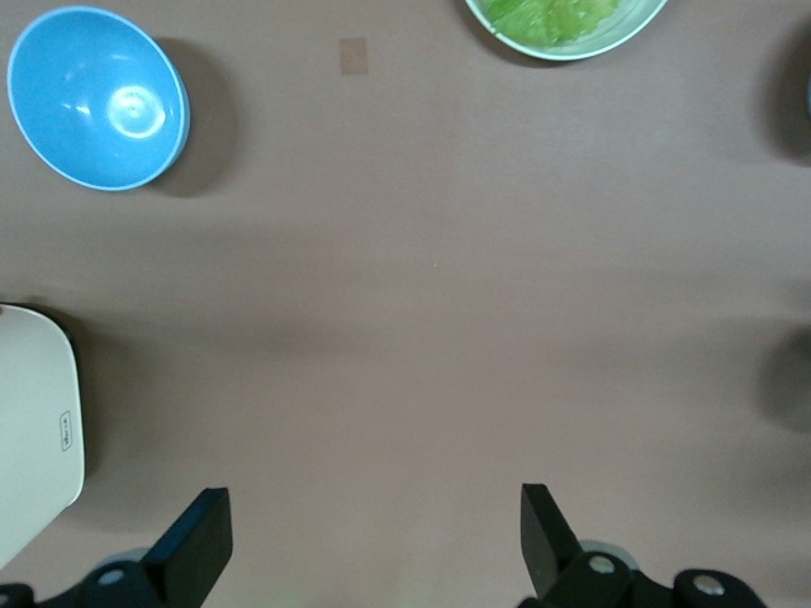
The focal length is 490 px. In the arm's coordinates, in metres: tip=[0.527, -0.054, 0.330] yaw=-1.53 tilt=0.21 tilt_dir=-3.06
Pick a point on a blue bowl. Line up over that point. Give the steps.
Blue bowl: at (95, 103)
Spot straight below the gripper: (395, 273)
Gap right in the image: about -0.256 m
Gap up in the image: about 0.160 m
Image right, in the arm's axes = (cos(yaw), sin(yaw)) = (cos(-1.53), sin(-1.53)) = (0.041, -0.999)
Image up, in the arm's axes = (-sin(yaw), cos(yaw)) = (0.999, 0.041)
Move = gap right * image right + gap up * image up = -0.256 * (0.041, -0.999) + 0.160 * (0.999, 0.041) = (0.149, 0.262) m
New position = tip + move = (0.527, -0.054) + (0.149, 0.262) = (0.676, 0.208) m
Distance to move = sqrt(0.149^2 + 0.262^2) = 0.301 m
Lined up already (within 0.02 m)? 0.301 >= 0.02, so no
